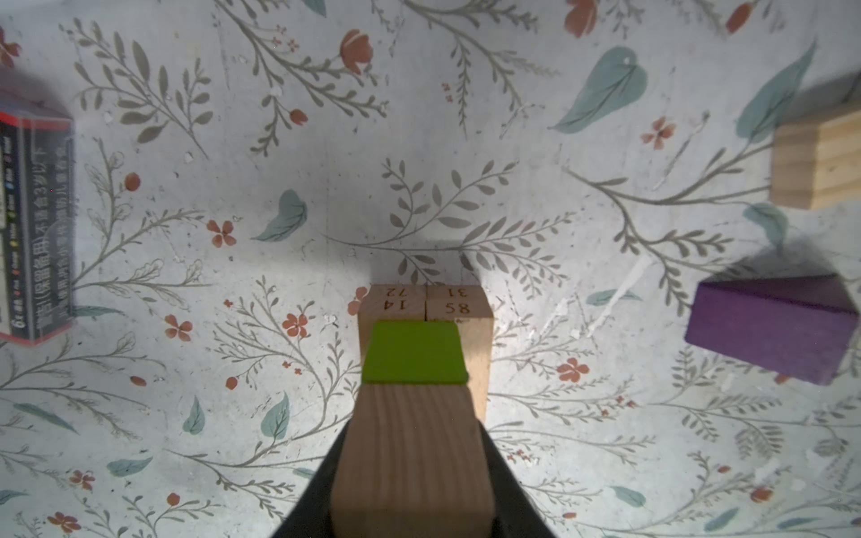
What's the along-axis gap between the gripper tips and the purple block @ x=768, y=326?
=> About 0.033 m.
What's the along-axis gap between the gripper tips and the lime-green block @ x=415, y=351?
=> About 0.008 m.
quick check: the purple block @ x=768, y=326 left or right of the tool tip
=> That's right.
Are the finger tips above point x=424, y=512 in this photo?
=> Yes.
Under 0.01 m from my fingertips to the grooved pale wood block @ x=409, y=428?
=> no
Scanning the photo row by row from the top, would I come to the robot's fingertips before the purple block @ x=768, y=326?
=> No.
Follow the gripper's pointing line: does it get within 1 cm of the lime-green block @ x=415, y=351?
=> no
